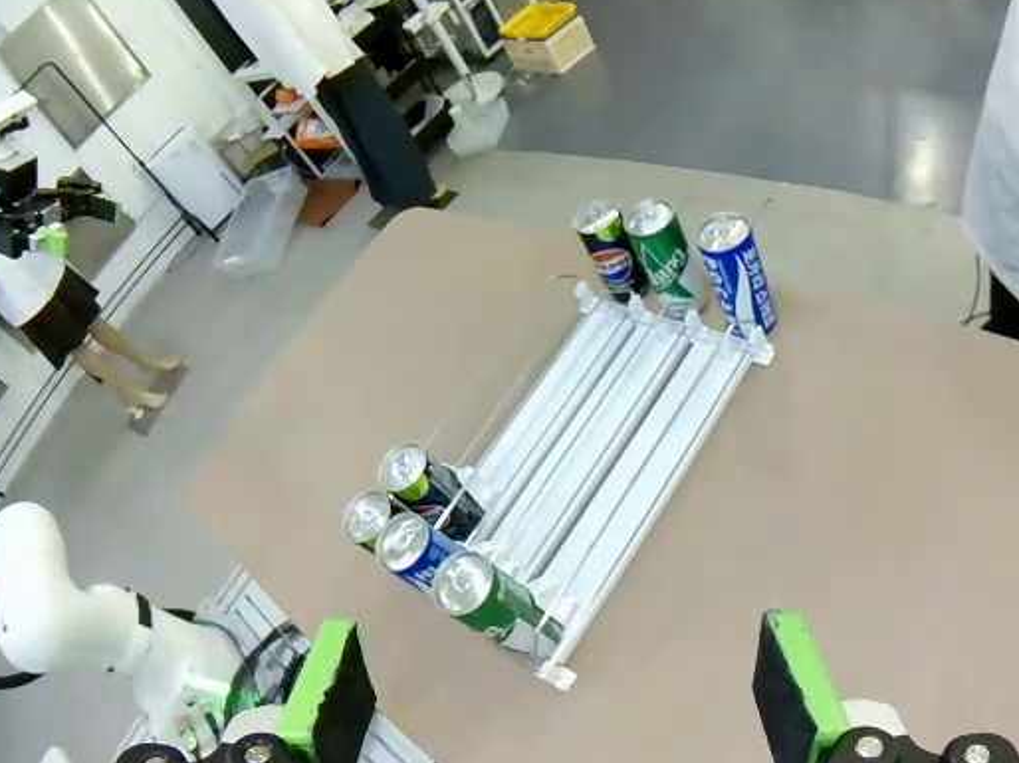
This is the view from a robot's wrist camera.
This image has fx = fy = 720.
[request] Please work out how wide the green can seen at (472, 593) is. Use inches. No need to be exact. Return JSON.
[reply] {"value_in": 2}
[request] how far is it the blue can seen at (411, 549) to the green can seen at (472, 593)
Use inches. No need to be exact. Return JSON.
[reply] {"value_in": 3}
